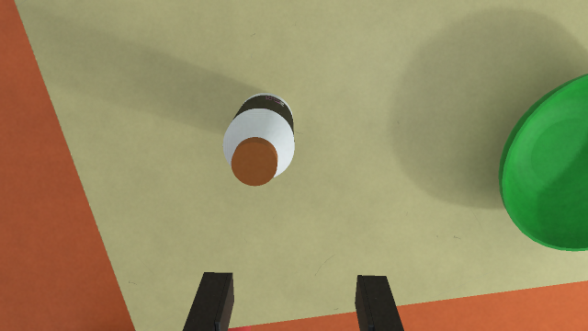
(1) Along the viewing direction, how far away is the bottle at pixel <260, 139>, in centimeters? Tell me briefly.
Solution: Roughly 25.0 cm.
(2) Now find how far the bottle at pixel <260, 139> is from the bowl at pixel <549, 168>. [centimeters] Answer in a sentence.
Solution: It comes to 31.3 cm.
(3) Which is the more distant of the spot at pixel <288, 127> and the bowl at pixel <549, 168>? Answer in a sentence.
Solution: The bowl at pixel <549, 168> sits farther back.
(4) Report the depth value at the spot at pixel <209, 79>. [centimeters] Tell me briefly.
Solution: 35.5 cm or so.
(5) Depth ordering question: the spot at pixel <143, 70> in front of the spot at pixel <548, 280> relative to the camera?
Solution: Yep.
